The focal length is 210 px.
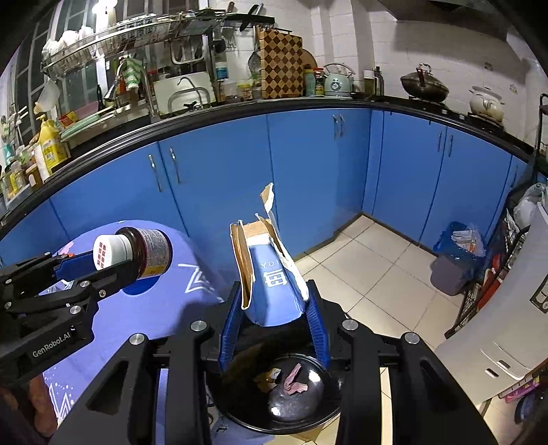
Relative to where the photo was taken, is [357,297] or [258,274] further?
[357,297]

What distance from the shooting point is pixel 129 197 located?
0.485 meters

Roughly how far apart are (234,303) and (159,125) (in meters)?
0.600

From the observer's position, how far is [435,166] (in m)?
0.788

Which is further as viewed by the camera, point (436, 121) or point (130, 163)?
point (436, 121)

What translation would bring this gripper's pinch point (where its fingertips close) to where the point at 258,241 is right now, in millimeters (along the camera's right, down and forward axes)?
(-12, -30, 17)

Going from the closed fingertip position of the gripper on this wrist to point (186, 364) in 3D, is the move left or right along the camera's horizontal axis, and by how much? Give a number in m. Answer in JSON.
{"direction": "left", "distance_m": 0.030}

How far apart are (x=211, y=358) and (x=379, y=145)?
1.269m

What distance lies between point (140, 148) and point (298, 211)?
2.276 ft

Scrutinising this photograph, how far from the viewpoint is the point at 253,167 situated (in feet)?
2.313

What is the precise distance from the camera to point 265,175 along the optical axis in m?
0.747

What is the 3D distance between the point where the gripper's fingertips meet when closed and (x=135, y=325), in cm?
20.8

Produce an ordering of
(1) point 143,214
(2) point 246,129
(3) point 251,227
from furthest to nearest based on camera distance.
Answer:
1. (2) point 246,129
2. (1) point 143,214
3. (3) point 251,227

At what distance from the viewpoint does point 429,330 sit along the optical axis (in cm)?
66.3

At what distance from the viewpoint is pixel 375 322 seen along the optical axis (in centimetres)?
75.9

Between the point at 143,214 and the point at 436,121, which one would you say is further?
the point at 436,121

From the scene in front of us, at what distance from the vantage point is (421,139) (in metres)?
0.787

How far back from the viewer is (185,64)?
0.757 meters

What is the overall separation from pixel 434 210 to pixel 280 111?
36.74 inches

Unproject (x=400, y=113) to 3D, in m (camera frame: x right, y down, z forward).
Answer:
(0.655, -0.617, 0.809)

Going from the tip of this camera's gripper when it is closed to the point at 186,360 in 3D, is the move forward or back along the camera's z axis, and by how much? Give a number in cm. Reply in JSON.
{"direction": "back", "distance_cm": 7.2}

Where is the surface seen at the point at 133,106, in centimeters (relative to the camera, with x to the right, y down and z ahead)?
(-67.7, -60.7, 70.9)

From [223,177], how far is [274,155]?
0.210 metres

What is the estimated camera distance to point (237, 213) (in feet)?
2.465

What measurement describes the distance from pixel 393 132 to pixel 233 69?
952 mm

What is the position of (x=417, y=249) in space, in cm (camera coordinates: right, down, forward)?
(88.4, 10.0, 107.1)

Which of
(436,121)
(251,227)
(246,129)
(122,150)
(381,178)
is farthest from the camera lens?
(381,178)
